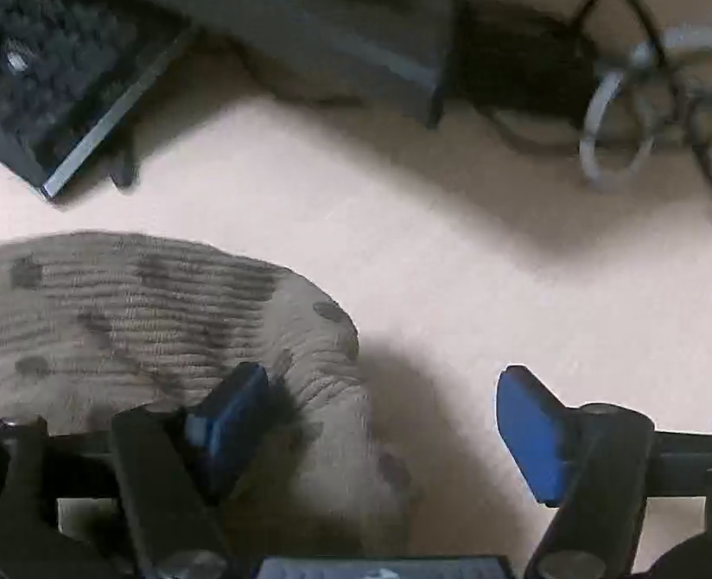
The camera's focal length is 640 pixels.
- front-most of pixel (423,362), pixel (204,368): pixel (204,368)
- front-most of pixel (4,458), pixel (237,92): pixel (4,458)
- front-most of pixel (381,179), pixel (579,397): pixel (579,397)
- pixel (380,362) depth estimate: 0.241 m
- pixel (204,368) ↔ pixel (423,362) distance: 0.118 m
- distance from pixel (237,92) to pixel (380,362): 0.210 m
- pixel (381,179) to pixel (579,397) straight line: 0.145 m
